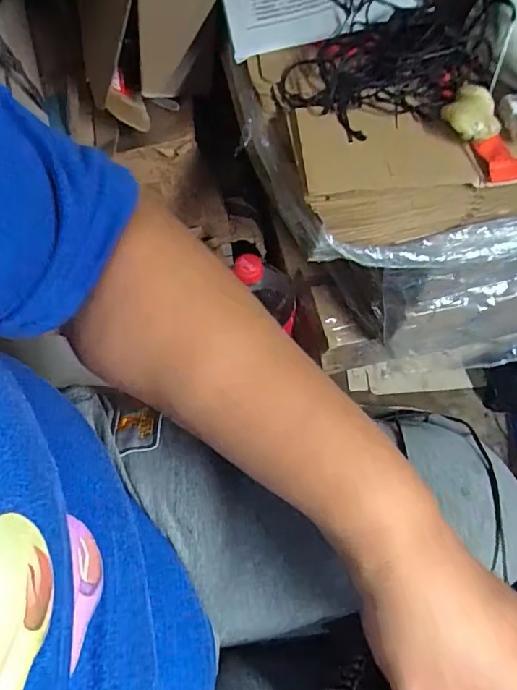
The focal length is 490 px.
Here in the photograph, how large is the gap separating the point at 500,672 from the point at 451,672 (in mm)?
18

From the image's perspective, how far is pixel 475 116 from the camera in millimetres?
344

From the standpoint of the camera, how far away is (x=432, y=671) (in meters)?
0.18

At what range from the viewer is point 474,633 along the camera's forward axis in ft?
0.59

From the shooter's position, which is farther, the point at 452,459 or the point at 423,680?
the point at 452,459

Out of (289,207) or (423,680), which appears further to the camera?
(289,207)

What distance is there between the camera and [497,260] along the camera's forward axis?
0.38 m

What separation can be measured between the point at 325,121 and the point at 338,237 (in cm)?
9.2

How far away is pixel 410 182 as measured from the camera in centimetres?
35.5

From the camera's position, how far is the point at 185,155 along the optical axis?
0.49 meters

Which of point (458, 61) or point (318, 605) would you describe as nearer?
point (318, 605)

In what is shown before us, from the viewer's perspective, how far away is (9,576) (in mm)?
128

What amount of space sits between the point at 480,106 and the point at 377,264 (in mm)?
129

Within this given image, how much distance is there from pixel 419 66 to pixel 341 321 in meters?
0.29

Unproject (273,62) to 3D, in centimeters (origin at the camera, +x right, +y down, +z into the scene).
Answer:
(1.2, -22.7, 39.0)

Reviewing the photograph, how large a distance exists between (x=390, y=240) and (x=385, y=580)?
26.2 centimetres

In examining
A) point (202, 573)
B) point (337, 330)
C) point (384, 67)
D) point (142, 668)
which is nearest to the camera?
point (142, 668)

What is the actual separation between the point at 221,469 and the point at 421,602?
0.14 metres

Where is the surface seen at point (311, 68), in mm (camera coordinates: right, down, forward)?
(42, -220, 387)

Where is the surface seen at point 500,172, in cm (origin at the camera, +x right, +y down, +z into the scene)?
(17.3, -12.3, 34.7)

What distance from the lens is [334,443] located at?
0.20m

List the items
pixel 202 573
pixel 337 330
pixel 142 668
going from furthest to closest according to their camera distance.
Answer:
pixel 337 330 > pixel 202 573 > pixel 142 668

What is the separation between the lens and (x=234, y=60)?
0.40 metres
